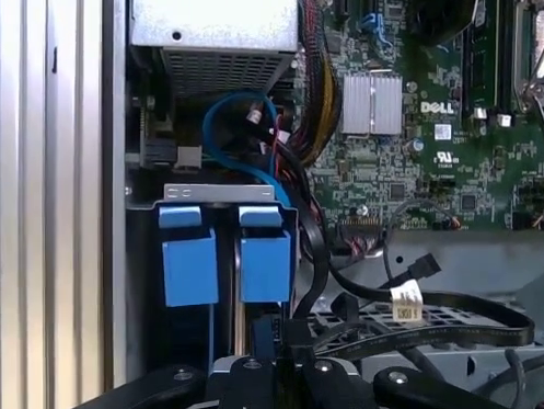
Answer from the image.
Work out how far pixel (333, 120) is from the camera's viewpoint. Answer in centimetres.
Approx. 24.5 cm.
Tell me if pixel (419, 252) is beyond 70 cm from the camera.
No.
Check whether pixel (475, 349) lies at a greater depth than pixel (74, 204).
No.
